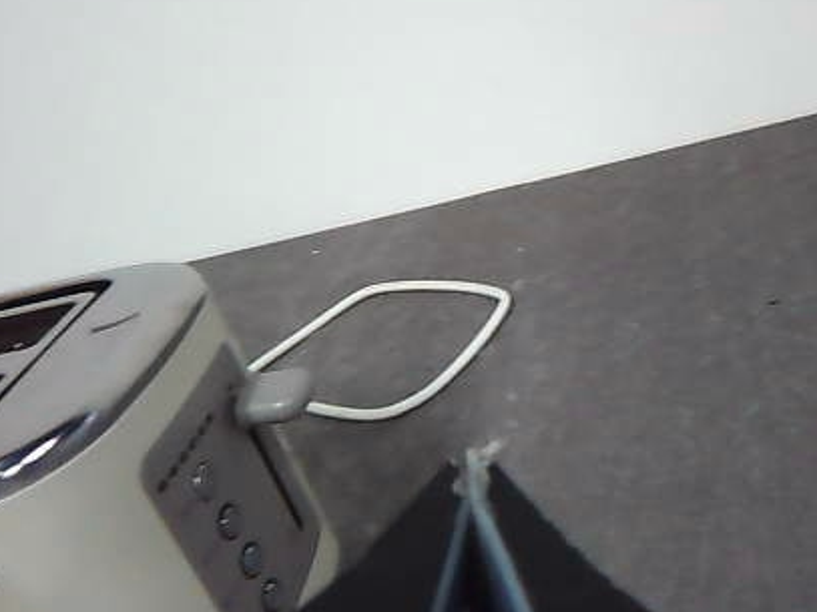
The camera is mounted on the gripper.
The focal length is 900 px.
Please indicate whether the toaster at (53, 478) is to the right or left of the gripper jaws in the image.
left
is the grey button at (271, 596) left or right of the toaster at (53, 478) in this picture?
right
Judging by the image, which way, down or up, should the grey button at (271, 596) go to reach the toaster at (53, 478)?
up
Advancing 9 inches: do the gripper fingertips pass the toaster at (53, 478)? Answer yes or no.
yes
